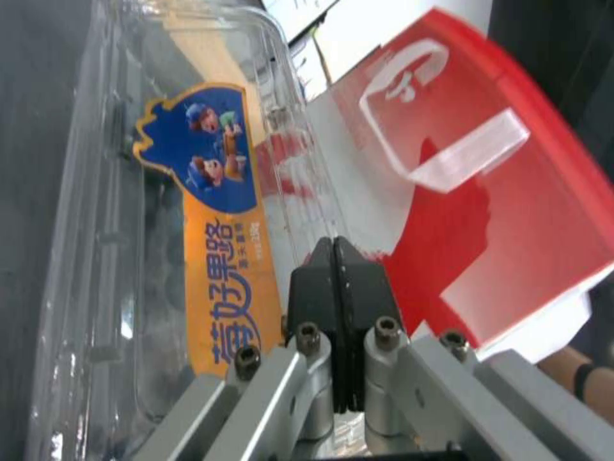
[request] The point at (38, 56) and the point at (504, 147): which one is nearer to the camera?
a: the point at (504, 147) b: the point at (38, 56)
[reply] b: the point at (38, 56)
[request] The point at (435, 193) and the point at (439, 186): which one is nearer to the camera?
a: the point at (439, 186) b: the point at (435, 193)
[reply] a: the point at (439, 186)
[request] Quick one: depth of the point at (420, 319)?
a: 12.5 centimeters b: 25.6 centimeters
[reply] b: 25.6 centimeters
[request] Now find how far the point at (439, 186) is from the point at (443, 289).
a: 6.4 centimeters b: 12.9 centimeters c: 25.8 centimeters d: 51.7 centimeters
[reply] a: 6.4 centimeters
[request] How much distance separates the camera from the point at (456, 254)?
a: 11.8 centimeters b: 25.9 centimeters
[reply] b: 25.9 centimeters
[request] I'd like the distance from the camera to the point at (443, 289).
a: 25.6 centimeters b: 12.6 centimeters
[reply] a: 25.6 centimeters
[request] What's the 3D distance the point at (504, 147) to the point at (420, 319)?
a: 12.0 centimeters b: 19.9 centimeters c: 54.7 centimeters d: 33.0 centimeters
[reply] a: 12.0 centimeters
